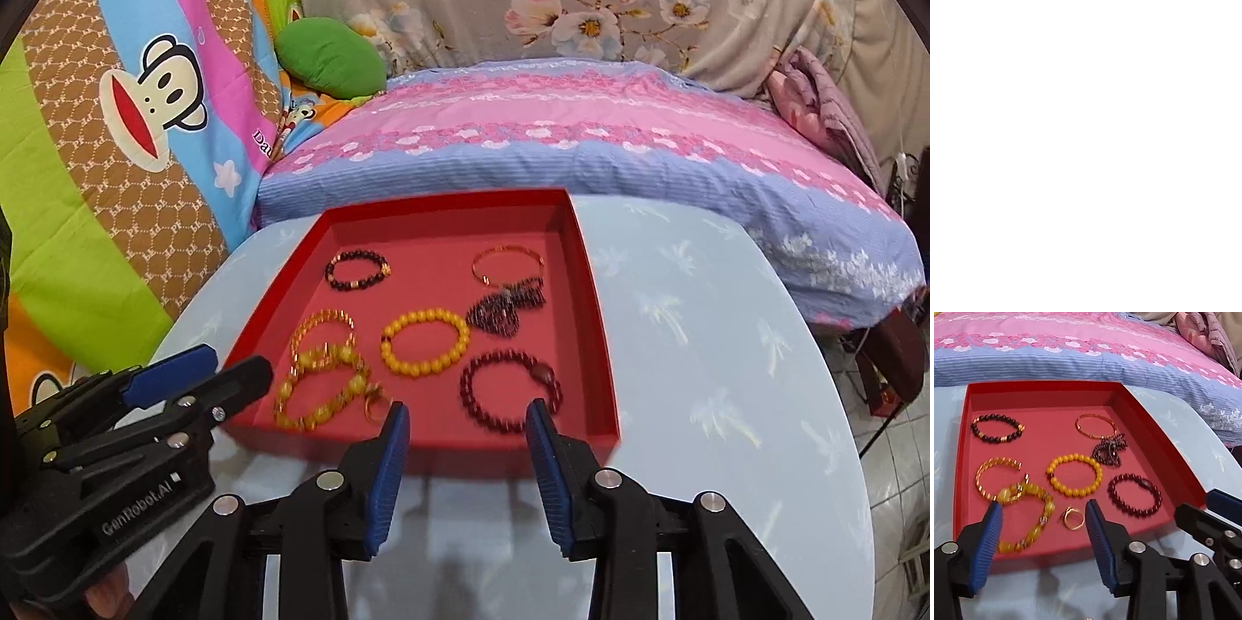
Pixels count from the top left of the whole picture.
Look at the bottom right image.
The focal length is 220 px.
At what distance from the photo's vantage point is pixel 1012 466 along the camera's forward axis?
0.798 feet

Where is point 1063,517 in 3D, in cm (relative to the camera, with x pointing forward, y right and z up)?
(21.8, -2.3, -5.1)

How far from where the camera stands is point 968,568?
6.6cm

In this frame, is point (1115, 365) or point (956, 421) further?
point (1115, 365)

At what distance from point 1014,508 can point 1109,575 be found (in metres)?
0.155

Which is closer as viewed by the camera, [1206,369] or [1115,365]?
[1115,365]

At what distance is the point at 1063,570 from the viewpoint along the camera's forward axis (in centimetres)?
18.4

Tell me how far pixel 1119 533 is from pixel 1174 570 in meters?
0.030

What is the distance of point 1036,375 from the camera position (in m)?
0.413

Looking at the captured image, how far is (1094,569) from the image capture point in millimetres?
192

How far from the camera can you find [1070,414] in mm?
333

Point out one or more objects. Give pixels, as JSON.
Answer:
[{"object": "round yellow bead bracelet", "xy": [1074, 475]}, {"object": "gold link bracelet", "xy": [995, 476]}, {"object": "thin gold bangle", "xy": [1095, 426]}, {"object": "dark bead chain", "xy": [1110, 452]}, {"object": "small gold ring", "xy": [1073, 518]}, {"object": "black bead bracelet", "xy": [997, 429]}]

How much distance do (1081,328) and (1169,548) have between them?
649 mm

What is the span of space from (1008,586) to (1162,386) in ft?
1.708

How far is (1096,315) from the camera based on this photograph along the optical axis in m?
0.818

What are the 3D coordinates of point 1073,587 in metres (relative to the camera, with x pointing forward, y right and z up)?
(0.176, -0.008, -0.106)

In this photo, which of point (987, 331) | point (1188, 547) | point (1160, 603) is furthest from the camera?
point (987, 331)

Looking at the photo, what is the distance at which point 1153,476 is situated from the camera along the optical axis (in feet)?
0.936
